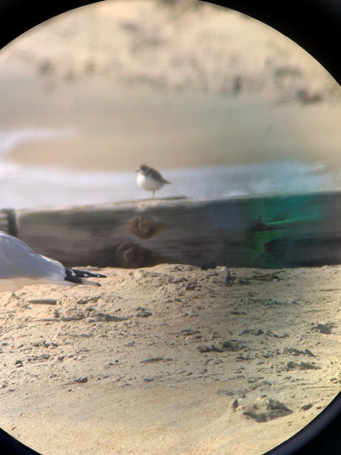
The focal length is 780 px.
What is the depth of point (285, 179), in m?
2.841
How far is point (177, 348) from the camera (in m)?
2.902
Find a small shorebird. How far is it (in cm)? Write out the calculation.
Pixel: (150, 179)
Edges: (136, 170), (161, 187)
Size in the image = √((161 - 136)² + (187 - 170)²) = 30 px
Physical size ≈ 11.0 cm
Depth = focal length · physical size / size in the image = 780 · 11.0 / 30 = 286.0 cm
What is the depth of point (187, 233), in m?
2.913
